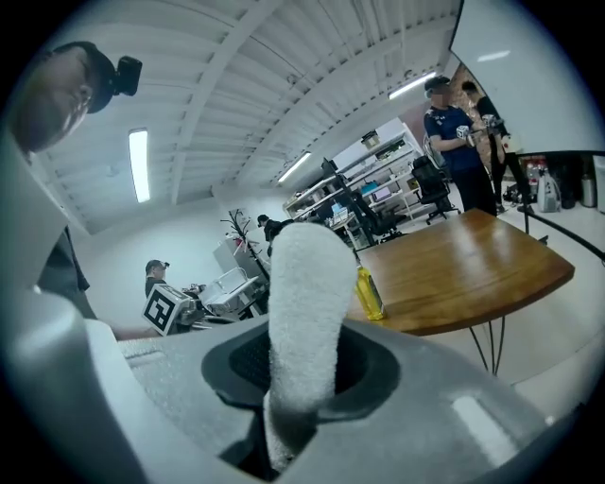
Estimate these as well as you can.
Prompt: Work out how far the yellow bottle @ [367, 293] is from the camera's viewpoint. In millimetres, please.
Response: Around 324mm.

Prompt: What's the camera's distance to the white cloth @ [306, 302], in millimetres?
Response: Looks like 78mm.

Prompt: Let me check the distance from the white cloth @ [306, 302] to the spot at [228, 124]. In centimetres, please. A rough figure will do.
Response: Roughly 265cm.

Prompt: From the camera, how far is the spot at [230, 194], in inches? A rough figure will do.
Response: The spot at [230, 194] sits about 123in away.

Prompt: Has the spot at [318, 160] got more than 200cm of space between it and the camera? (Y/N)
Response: Y.

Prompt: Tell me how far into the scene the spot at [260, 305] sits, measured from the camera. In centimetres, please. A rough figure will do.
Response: Approximately 220cm.

